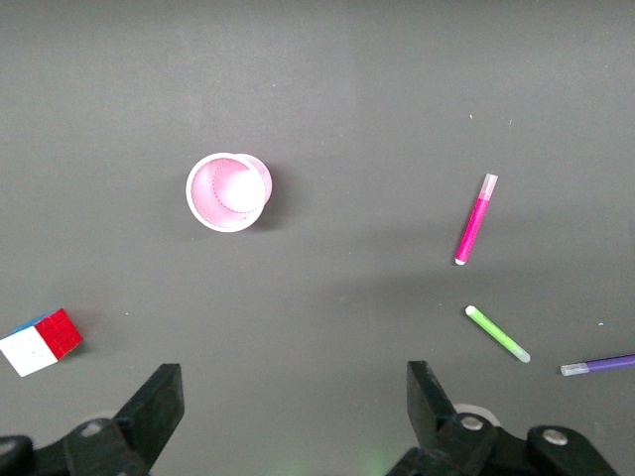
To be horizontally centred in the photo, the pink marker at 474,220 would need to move left.
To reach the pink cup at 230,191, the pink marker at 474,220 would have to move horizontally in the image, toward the left.
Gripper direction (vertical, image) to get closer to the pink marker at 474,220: up.
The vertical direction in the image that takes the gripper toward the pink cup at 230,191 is up.
